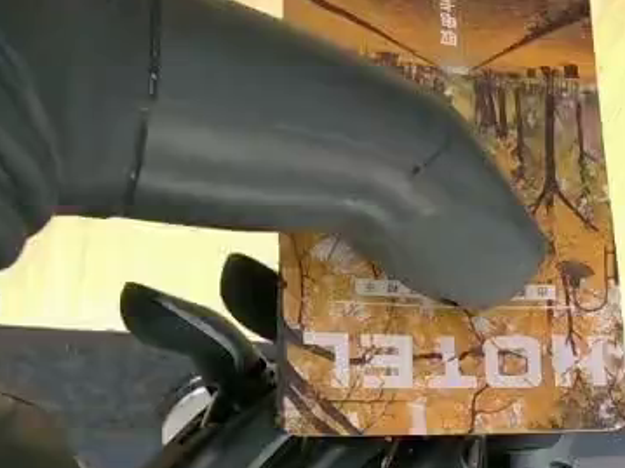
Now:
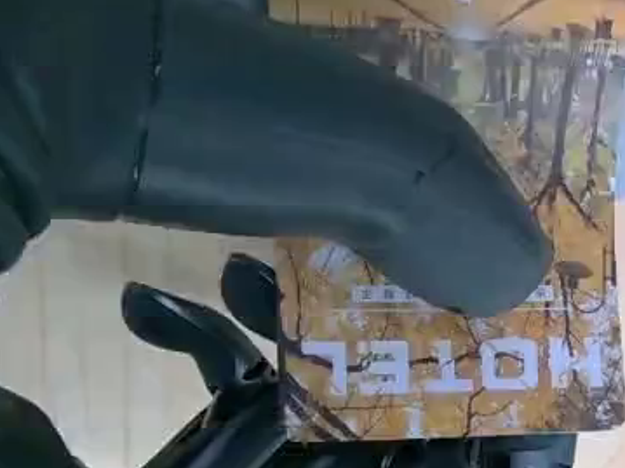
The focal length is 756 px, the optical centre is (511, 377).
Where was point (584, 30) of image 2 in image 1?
moved
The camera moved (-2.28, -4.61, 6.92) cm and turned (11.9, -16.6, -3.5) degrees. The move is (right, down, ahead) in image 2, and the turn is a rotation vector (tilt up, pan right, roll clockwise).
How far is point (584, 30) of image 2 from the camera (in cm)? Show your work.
Same point in image 1: it moved, so can't triangulate
Depth ≈ 11.8 cm
